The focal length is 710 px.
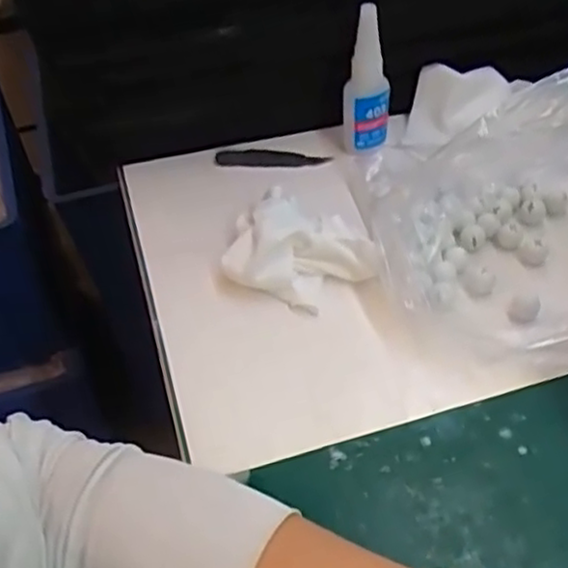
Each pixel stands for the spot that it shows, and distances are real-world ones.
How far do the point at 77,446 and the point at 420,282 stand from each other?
0.219m

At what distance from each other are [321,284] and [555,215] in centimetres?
17.4

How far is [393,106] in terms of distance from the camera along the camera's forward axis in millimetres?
571

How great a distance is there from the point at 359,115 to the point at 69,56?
193 mm

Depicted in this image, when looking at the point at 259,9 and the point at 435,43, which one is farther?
the point at 435,43

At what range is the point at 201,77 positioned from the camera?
49.4cm

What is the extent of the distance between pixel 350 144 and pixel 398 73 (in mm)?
74

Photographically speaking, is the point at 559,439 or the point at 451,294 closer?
the point at 559,439

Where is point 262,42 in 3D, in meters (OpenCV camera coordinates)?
(-0.013, -0.159, 0.490)

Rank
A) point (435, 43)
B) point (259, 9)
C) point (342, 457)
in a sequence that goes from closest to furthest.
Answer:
1. point (342, 457)
2. point (259, 9)
3. point (435, 43)

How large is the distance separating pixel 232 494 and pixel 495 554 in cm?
12.8

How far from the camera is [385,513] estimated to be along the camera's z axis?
34.1 cm

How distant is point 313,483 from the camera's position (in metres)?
0.356

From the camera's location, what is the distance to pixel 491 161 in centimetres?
43.6

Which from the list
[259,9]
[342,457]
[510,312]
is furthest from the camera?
[259,9]

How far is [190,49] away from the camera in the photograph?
48.9 centimetres

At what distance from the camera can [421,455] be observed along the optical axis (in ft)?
1.185

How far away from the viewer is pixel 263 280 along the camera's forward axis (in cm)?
43.8

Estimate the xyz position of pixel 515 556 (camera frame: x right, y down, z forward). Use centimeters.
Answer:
(10.8, 12.7, 31.7)

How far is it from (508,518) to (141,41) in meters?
0.360

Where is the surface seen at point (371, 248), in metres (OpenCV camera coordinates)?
(0.054, -0.021, 0.433)

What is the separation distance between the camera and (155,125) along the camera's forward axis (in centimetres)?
51.1
